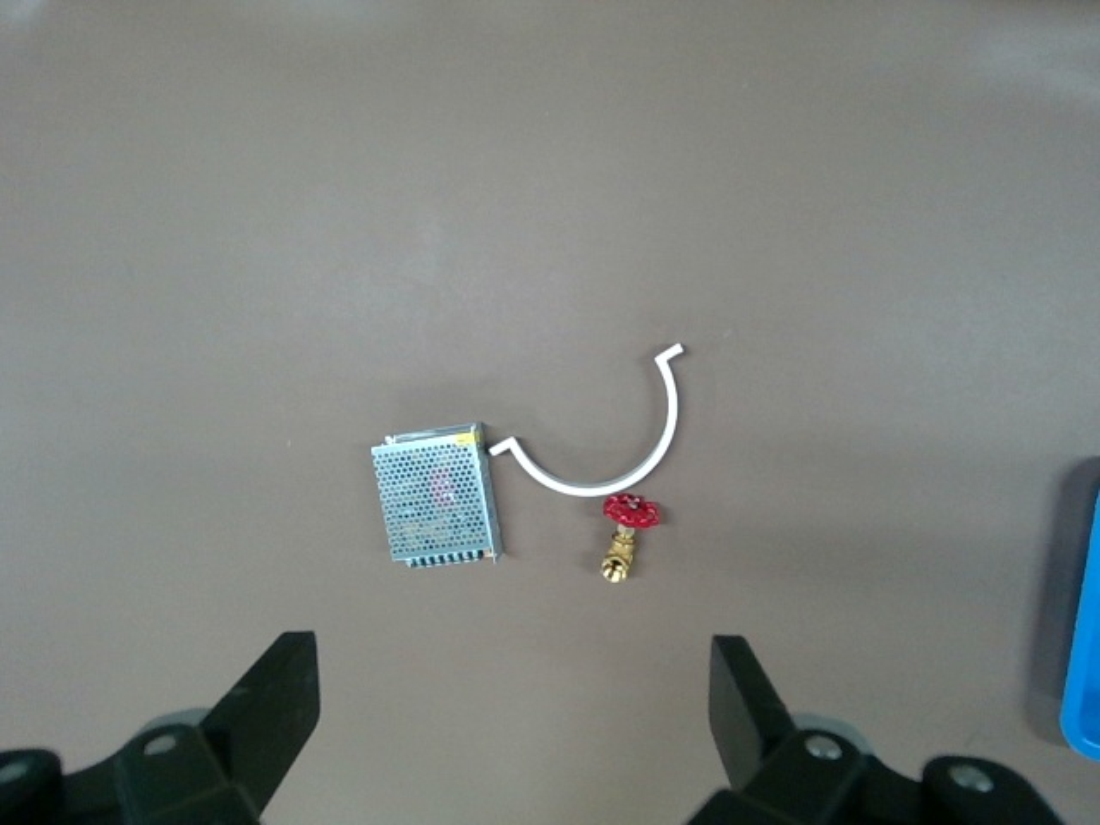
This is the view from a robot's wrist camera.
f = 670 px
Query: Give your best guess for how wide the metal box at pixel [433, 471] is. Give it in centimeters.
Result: 10.4 cm
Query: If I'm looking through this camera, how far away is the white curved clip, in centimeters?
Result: 59.1 cm
